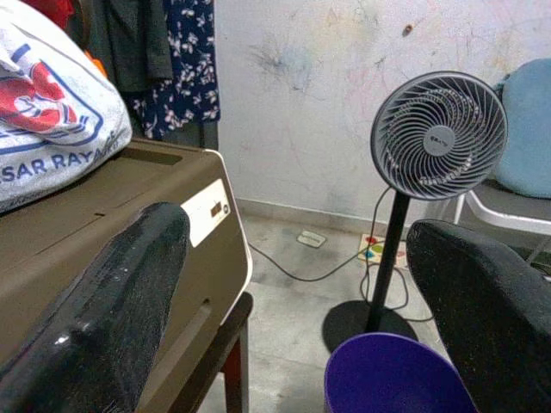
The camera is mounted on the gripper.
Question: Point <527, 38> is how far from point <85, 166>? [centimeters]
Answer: Close to 135.9 cm.

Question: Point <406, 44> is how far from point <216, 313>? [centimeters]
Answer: Close to 118.7 cm.

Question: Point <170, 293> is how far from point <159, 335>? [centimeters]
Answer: Close to 1.1 cm.

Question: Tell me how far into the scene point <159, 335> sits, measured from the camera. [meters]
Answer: 0.085 m.

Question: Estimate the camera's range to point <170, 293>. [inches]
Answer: Depth: 3.6 in.

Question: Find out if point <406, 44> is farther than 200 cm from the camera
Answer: No

